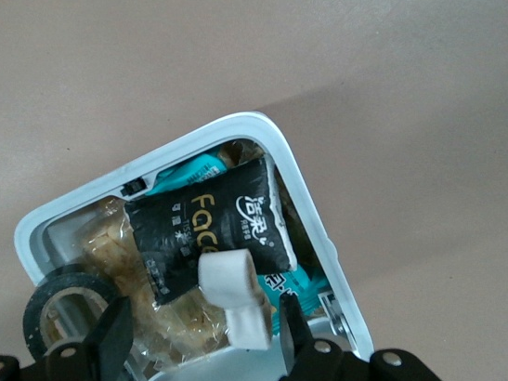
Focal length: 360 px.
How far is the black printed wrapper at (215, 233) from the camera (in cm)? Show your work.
True span ≈ 6.8 cm
Edge pixels: (143, 258), (281, 212)
Span in the image = sqrt((281 - 143)^2 + (258 - 212)^2) = 145 px
Distance from the camera = focal length * true span / span in the image = 360 * 6.8 / 145 = 16.9 cm
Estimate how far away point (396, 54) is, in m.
0.252
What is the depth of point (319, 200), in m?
0.280
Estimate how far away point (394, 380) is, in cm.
9.4
